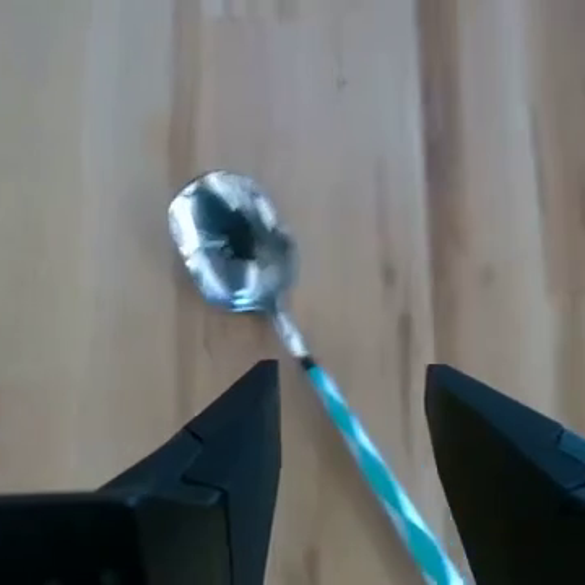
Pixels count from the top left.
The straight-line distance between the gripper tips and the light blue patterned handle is 95 millimeters.
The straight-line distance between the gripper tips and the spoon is 94 millimeters.
